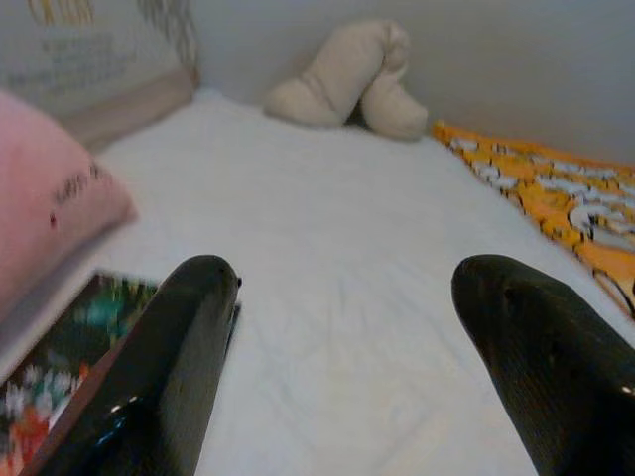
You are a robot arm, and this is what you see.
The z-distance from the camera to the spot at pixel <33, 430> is 26.0 cm.
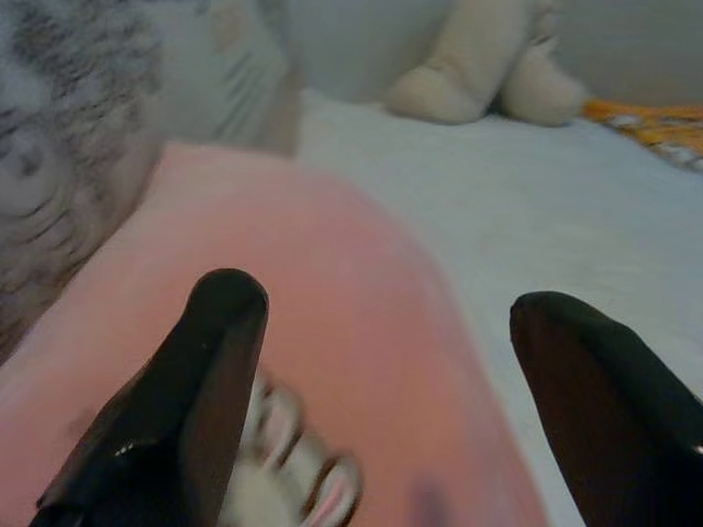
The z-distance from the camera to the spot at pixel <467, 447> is 19.4 cm.
